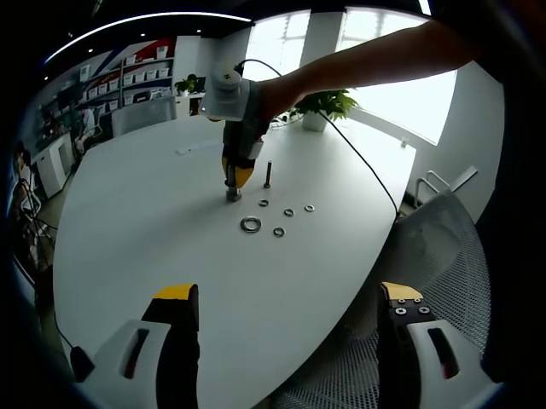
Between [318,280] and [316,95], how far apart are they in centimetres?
83.8

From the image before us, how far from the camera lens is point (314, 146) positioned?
68.5cm

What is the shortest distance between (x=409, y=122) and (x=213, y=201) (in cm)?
238.0

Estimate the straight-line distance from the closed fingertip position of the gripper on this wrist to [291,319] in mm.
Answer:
99

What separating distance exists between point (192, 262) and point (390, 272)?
317 millimetres

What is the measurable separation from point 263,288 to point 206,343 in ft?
0.335

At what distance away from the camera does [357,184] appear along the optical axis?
48.0 centimetres

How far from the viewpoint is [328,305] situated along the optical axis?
0.203 metres

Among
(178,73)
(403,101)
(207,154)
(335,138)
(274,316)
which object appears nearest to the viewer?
(274,316)

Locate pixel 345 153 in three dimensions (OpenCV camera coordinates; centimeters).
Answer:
(25.7, -22.4, 68.4)

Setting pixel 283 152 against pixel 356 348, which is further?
pixel 283 152

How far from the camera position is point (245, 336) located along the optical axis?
0.159m

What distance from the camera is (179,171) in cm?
39.8

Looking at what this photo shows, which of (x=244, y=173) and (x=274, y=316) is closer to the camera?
(x=274, y=316)

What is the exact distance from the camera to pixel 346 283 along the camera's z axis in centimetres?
23.2

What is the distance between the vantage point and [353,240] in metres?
0.303

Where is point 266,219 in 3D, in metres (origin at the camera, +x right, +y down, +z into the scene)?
(-0.028, 0.019, 0.313)

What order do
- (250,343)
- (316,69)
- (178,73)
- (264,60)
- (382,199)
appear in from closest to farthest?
(250,343), (316,69), (382,199), (264,60), (178,73)

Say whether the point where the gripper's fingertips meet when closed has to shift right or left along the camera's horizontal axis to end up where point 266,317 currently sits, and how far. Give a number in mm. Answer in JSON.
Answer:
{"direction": "left", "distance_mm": 22}

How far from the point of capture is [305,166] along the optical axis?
0.510 metres

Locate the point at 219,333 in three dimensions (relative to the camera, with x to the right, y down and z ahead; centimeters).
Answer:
(-7.0, 13.8, 15.5)

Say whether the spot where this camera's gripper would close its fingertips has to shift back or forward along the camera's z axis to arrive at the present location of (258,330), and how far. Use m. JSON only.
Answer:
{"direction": "forward", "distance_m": 0.052}

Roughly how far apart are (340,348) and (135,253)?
0.313 metres

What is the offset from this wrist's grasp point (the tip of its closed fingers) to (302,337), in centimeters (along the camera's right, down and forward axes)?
(1.9, 8.8, 5.1)

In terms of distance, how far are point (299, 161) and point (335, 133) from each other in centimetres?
59.4

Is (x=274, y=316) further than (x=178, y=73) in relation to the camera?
No

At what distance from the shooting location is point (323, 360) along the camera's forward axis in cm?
14.5
